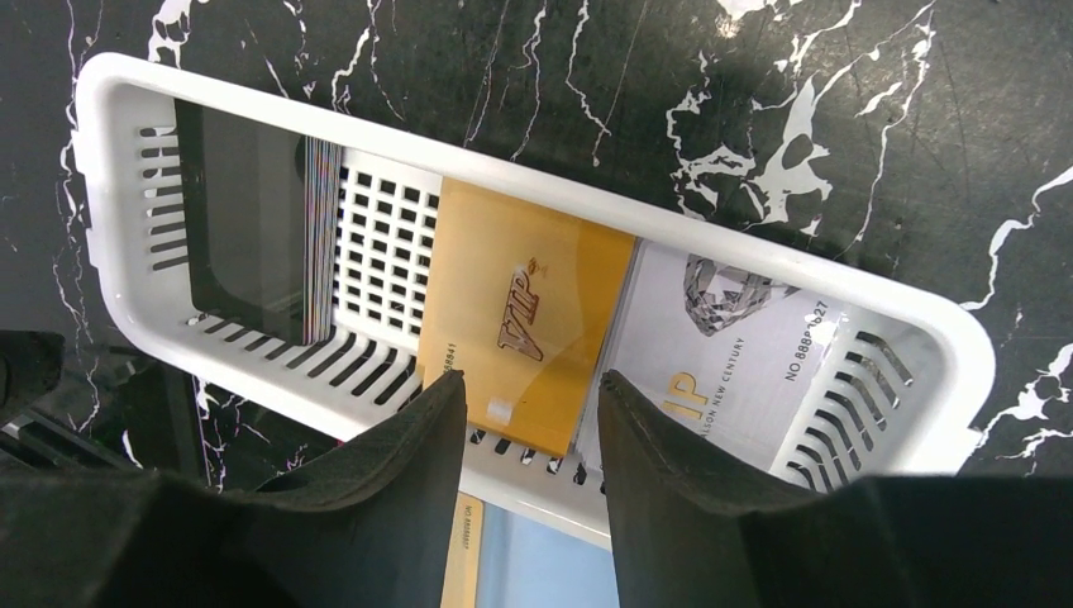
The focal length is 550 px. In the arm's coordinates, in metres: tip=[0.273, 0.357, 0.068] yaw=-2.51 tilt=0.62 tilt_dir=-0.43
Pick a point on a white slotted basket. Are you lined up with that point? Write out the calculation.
White slotted basket: pixel (900, 386)
Going straight down, the gripper lands at: (558, 342)
Offset right in the picture ≈ 0.096 m
Offset up in the picture ≈ -0.002 m
Picture right, in the arm's axes = (cos(yaw), sin(yaw)) = (cos(-2.51), sin(-2.51)) = (-0.807, -0.590)
Picture up, in the arm's axes = (-sin(yaw), cos(yaw)) = (0.590, -0.807)
Move = offset right × picture right + offset up × picture up = 0.096 × (-0.807, -0.590) + (-0.002) × (0.590, -0.807) = (-0.079, -0.055) m
Goal = tip + move = (0.273, 0.357) + (-0.079, -0.055) = (0.194, 0.302) m
Distance to move = √((-0.079)² + (-0.055)²) = 0.096 m
Lined up (within 0.02 m)? 0.096 ≥ 0.02, so no
